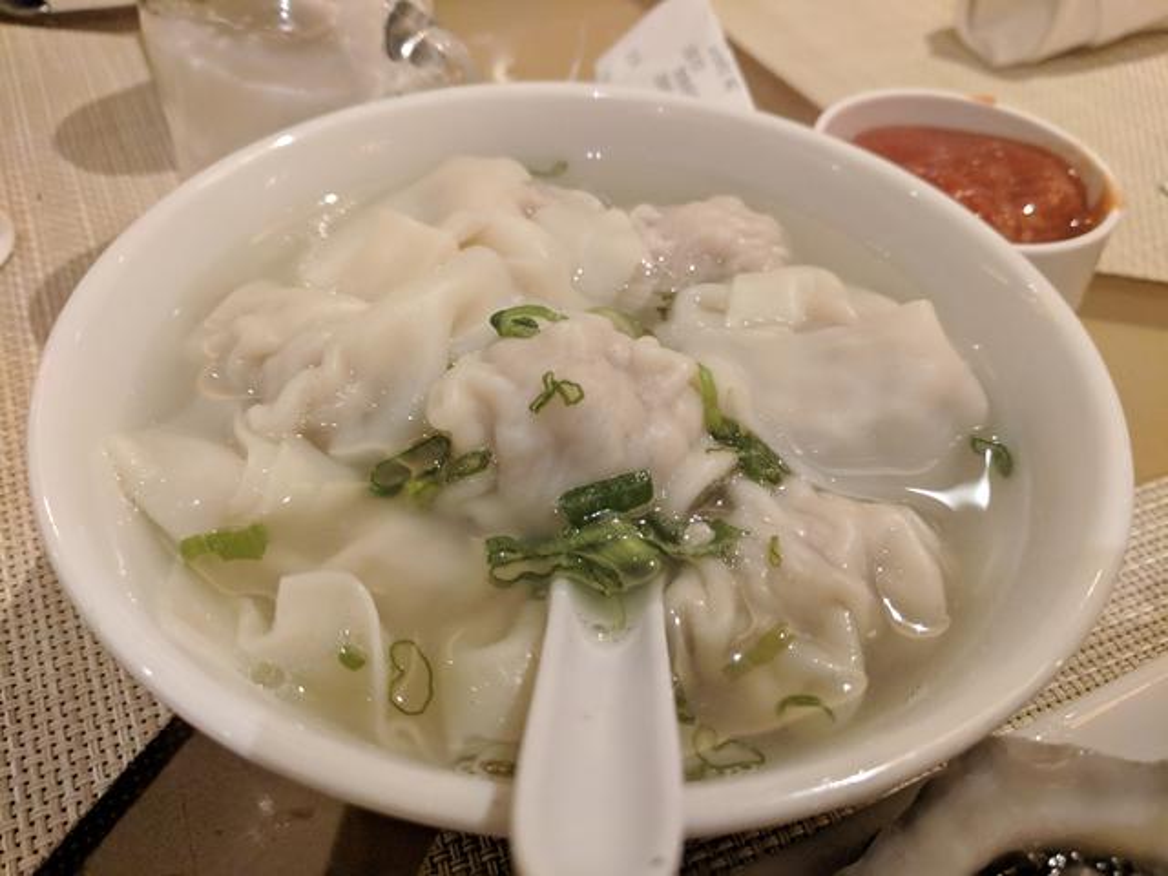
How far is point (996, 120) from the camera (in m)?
0.234
